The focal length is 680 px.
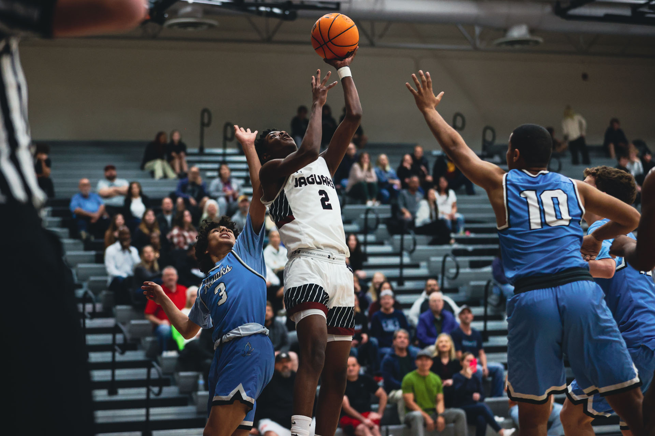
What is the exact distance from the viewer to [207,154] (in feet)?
60.8

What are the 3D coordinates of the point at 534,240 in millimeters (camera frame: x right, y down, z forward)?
(1093, 122, 3613)

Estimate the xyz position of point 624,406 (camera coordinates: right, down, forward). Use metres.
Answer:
(1.51, 0.96, 3.48)

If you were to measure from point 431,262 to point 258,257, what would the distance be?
918 cm

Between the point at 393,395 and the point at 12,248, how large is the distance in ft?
26.8

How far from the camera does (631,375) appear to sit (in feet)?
11.4

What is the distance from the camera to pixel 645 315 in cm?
450

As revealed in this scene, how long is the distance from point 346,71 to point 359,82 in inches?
668

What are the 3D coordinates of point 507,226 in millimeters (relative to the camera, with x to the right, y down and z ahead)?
(967, 43, 3684)

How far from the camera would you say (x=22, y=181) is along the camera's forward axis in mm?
1570

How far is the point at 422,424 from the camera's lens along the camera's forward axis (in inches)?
341

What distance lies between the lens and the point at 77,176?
1630 cm

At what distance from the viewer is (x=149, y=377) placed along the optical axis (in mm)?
8297

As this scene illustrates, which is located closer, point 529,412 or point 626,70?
point 529,412

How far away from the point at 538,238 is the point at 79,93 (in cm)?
1783

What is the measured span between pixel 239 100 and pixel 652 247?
59.5 feet

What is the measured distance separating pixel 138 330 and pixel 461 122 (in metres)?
14.4

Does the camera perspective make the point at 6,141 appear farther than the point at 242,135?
No

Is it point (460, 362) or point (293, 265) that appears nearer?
point (293, 265)

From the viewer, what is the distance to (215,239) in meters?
4.79

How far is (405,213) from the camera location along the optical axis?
14.1 metres

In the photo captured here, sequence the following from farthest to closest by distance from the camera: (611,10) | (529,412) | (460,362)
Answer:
(611,10)
(460,362)
(529,412)

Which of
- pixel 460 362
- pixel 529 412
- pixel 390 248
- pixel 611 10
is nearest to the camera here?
pixel 529 412
